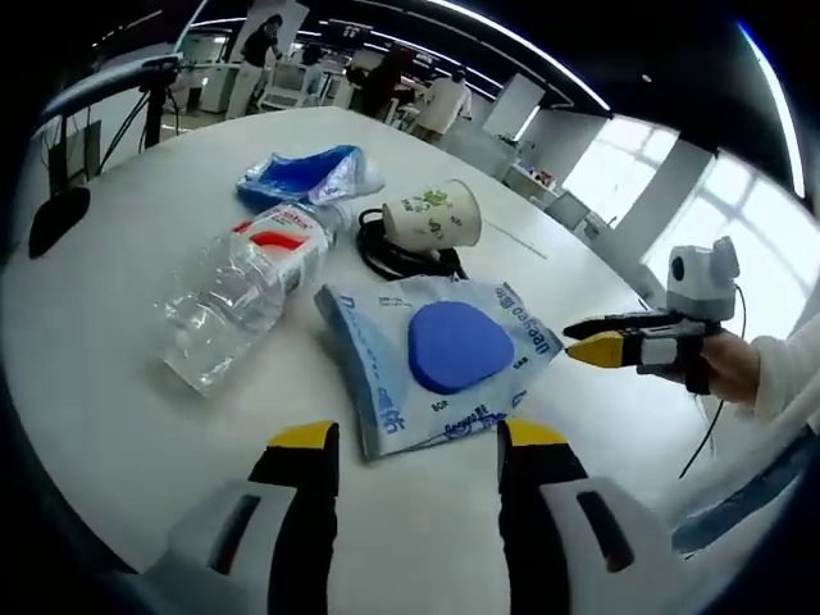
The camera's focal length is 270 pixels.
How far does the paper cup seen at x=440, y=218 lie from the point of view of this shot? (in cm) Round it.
23 cm

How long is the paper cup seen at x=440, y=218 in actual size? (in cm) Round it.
9 cm

